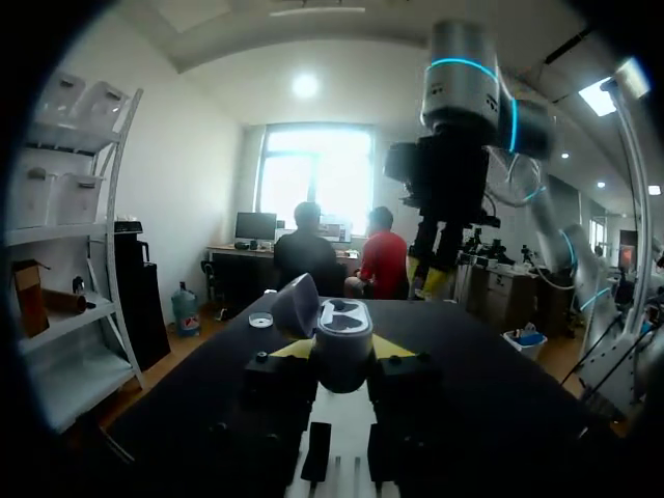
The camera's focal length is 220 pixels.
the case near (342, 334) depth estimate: 8 centimeters.
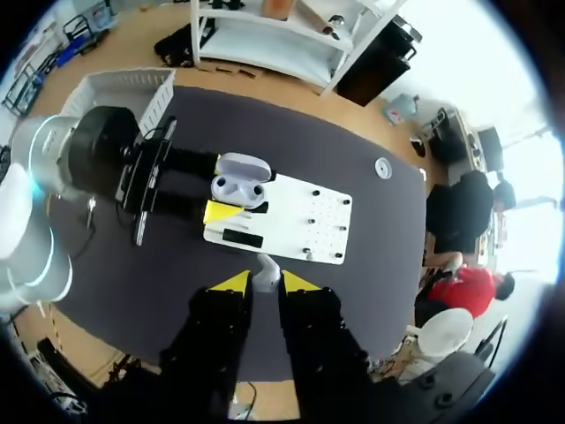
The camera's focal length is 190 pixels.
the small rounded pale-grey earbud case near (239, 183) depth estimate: 16 centimeters.
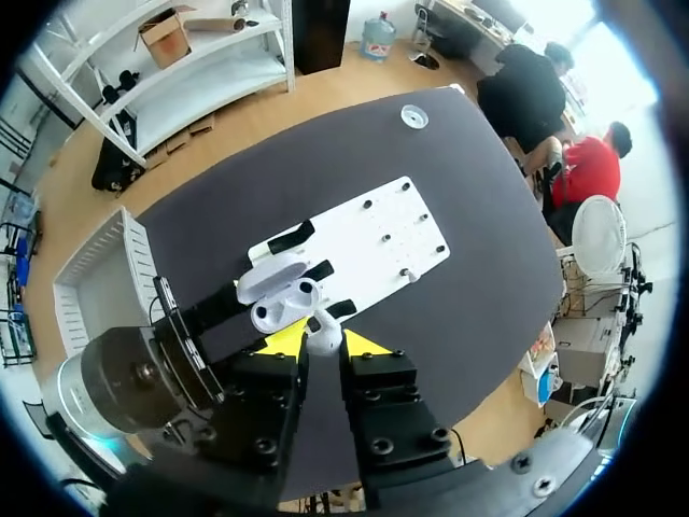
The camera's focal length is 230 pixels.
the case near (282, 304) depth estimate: 14 centimeters.
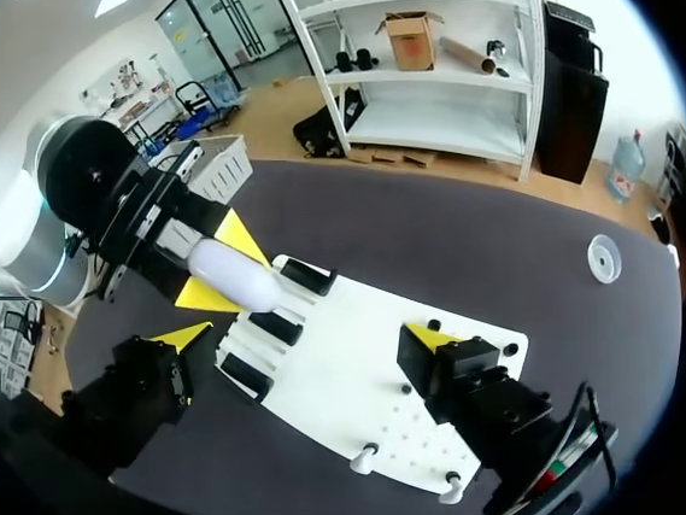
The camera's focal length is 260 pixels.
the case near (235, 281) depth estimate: 12 centimeters.
